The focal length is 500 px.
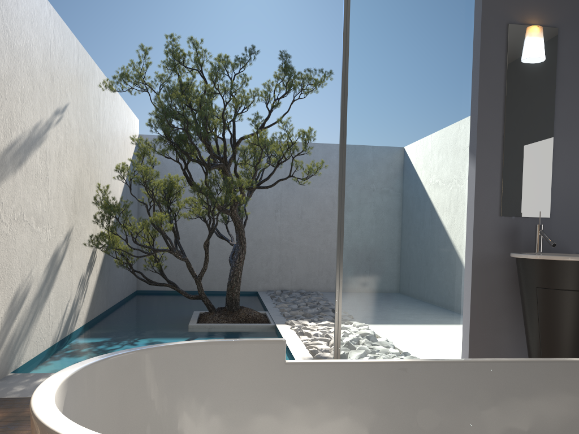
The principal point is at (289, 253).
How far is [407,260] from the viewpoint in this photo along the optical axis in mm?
3407

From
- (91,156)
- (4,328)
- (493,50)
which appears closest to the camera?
(493,50)

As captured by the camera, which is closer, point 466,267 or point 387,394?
point 387,394

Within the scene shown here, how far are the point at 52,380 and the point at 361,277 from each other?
2.46 m

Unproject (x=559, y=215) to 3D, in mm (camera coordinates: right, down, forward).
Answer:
(1841, -261, 3411)

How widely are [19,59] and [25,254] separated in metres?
1.45

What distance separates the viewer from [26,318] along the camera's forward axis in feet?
12.9

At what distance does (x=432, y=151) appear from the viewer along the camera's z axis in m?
3.40

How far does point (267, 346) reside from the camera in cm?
161

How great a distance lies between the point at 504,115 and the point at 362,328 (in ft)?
5.60

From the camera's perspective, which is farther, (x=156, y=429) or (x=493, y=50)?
(x=493, y=50)

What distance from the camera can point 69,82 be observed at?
192 inches

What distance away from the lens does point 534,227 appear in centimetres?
339

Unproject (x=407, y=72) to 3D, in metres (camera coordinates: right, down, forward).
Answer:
(0.79, -1.21, 3.35)

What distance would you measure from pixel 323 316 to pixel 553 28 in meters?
3.96

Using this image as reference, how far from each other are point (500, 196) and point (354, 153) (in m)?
1.02

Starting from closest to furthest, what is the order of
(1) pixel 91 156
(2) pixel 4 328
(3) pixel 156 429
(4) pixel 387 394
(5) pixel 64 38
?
(3) pixel 156 429, (4) pixel 387 394, (2) pixel 4 328, (5) pixel 64 38, (1) pixel 91 156

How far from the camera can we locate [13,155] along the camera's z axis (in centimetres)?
362

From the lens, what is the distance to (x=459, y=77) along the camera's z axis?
340 centimetres

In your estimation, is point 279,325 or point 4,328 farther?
point 279,325

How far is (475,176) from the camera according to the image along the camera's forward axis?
3322mm

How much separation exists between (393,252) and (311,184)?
597 cm

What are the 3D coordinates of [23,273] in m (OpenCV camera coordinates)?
(-2.05, 0.15, 3.85)
